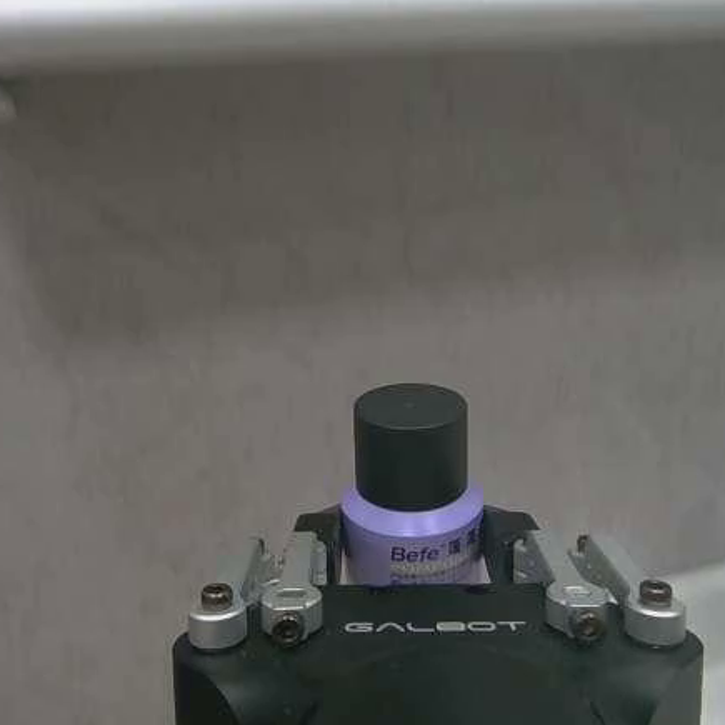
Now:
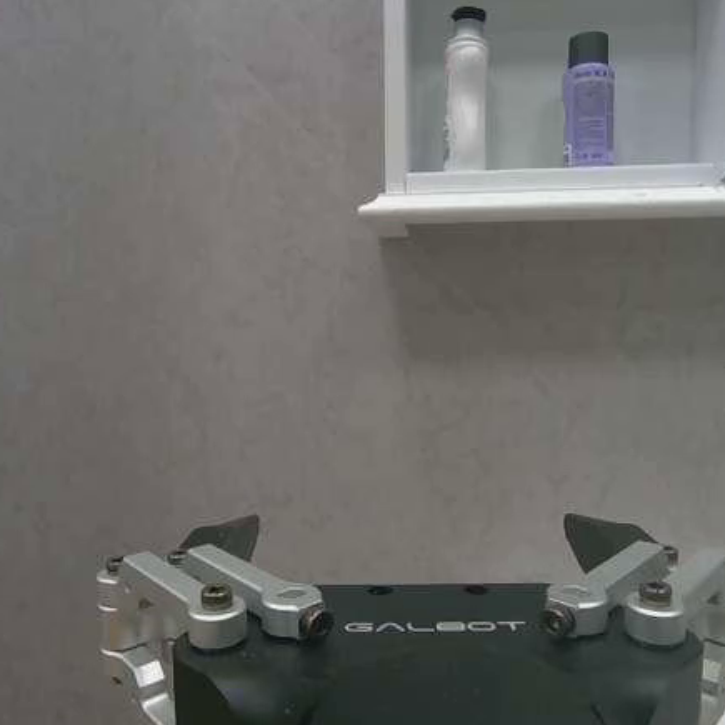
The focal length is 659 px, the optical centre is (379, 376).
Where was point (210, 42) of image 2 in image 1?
out of view
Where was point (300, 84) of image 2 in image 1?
out of view
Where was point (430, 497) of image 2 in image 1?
[146, 558]
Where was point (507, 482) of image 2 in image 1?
[266, 510]
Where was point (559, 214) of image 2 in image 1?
[273, 30]
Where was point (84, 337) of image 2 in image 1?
out of view
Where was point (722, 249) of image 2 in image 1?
[534, 110]
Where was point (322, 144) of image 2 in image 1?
out of view
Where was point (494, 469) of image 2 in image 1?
[242, 494]
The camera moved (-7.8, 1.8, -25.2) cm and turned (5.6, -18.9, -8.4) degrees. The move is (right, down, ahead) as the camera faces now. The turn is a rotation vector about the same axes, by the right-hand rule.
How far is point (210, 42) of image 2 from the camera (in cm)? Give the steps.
Match in image 1: out of view, so can't triangulate
Depth by eye ~ 66.3 cm
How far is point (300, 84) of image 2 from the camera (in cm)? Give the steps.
Match in image 1: out of view, so can't triangulate
Depth by eye ~ 65.5 cm
